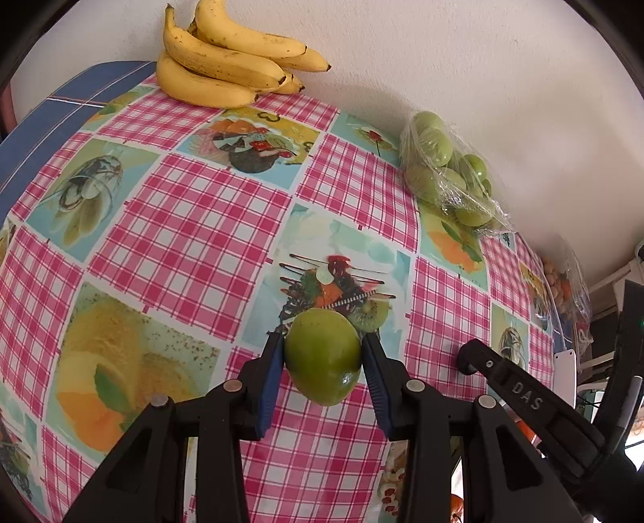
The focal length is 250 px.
Input: Measure the straight-line distance from point (x=243, y=160) to the checked tablecloth at (x=193, y=225).
Output: 7.9 centimetres
Input: how far apart point (x=517, y=181) and point (x=243, y=460)
Output: 50.3 centimetres
Input: How much distance separates the camera from point (x=300, y=228)?
Output: 18.8 centimetres
Input: Distance of point (x=300, y=228) relative to point (x=414, y=93)?
Output: 26.4 centimetres
Input: Please compute the straight-line distance between point (x=444, y=280) and point (x=353, y=408).
Output: 15.3 centimetres
